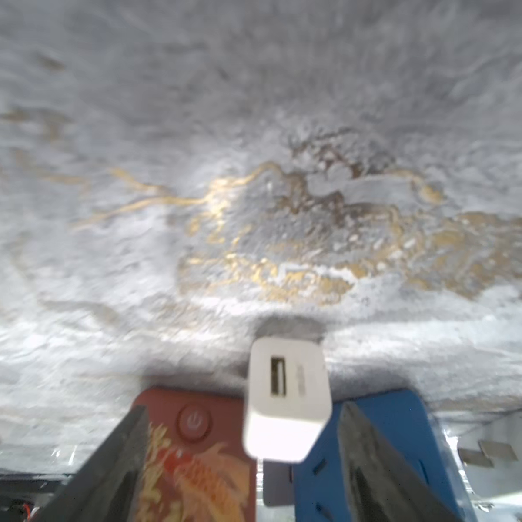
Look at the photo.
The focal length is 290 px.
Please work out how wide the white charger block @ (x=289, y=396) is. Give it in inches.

It measures about 1.0 in.

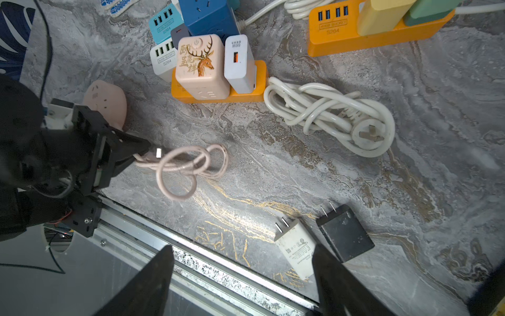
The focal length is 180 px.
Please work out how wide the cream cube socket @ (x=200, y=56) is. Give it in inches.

It measures about 2.4 in.

